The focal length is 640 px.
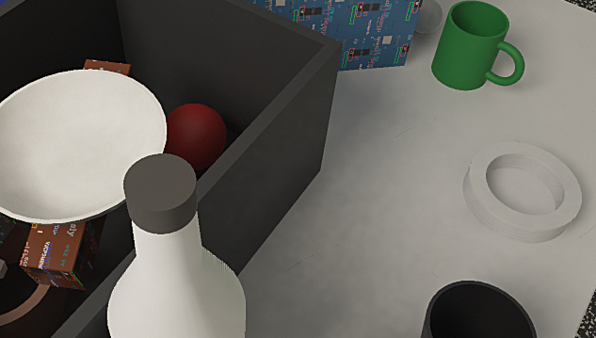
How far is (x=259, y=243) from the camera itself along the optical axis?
586 mm

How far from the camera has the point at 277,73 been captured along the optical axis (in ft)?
1.893

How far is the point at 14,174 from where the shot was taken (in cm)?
46.9

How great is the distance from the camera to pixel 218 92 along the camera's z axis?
64.4 cm

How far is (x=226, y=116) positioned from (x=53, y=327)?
26.7cm

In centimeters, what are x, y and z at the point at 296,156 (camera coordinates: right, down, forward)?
(-0.2, -1.1, 56.0)

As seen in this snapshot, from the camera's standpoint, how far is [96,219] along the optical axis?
498mm

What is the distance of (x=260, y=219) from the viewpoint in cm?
55.4

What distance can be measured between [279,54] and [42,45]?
0.220 meters

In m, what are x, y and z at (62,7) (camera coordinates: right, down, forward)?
(-0.217, -0.149, 0.572)

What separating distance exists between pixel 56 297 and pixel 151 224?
0.995 ft

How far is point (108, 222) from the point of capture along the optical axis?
23.35 inches

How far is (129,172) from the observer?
262 mm
